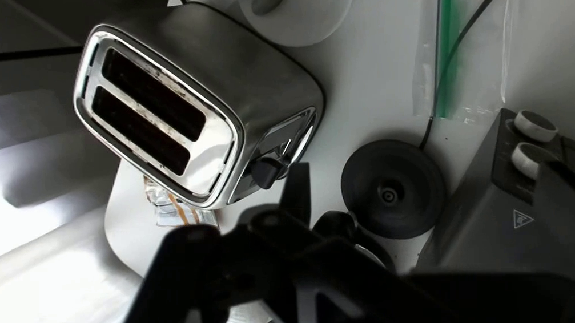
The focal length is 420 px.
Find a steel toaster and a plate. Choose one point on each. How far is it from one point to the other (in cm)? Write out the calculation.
Steel toaster: at (203, 84), depth: about 41.9 cm
Plate: at (311, 27), depth: about 54.1 cm
Difference in the image plane: about 13.2 cm
Depth difference = 54.1 - 41.9 = 12.2 cm
Straight-line distance = sqrt(difference in the image plane^2 + depth difference^2) = sqrt(13.2^2 + 12.2^2) = 18.0 cm
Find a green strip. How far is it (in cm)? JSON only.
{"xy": [447, 11], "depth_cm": 48.6}
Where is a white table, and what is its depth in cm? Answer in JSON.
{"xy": [374, 79], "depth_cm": 53.7}
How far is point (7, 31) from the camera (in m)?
1.445
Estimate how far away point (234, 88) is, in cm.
43.9
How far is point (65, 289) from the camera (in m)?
0.743
